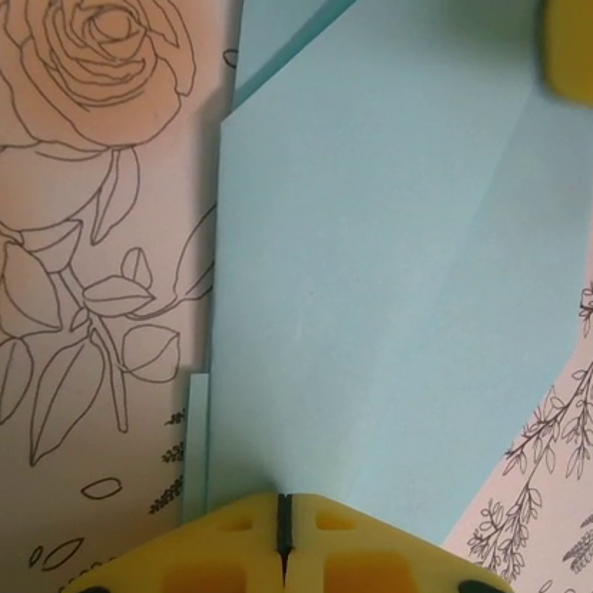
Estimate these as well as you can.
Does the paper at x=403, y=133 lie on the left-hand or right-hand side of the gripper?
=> Right.
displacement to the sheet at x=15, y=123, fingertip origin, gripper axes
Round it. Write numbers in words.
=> Three centimetres left, six centimetres up and zero centimetres forward.
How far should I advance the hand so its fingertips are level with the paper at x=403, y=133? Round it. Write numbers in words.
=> Three centimetres.
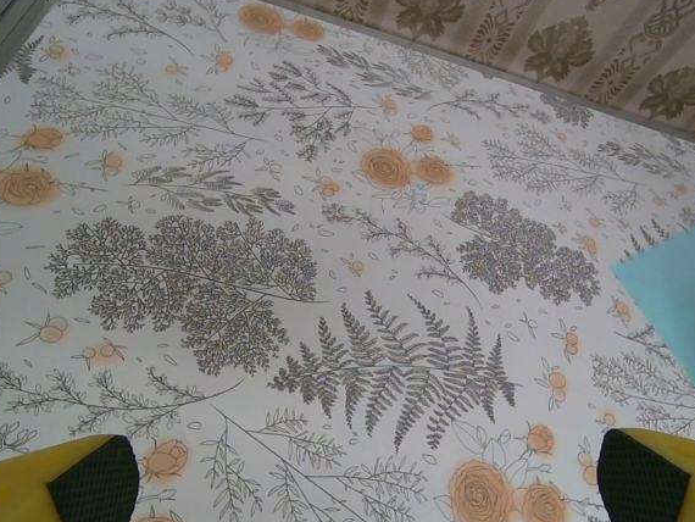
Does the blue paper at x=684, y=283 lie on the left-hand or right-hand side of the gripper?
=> Right.
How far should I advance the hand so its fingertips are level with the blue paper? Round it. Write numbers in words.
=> Twenty-nine centimetres.
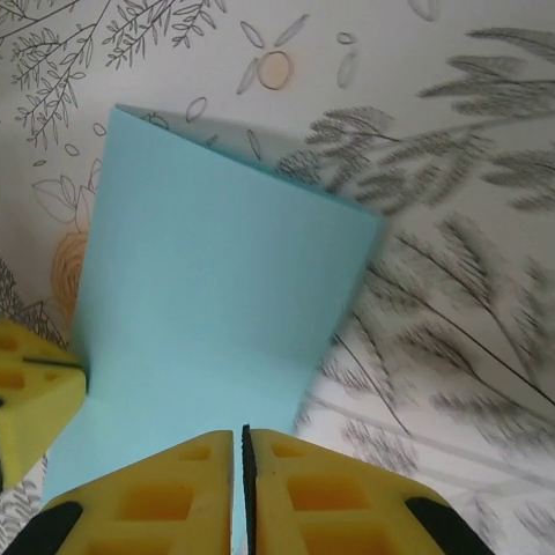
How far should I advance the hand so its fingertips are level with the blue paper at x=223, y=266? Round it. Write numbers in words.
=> Five centimetres.
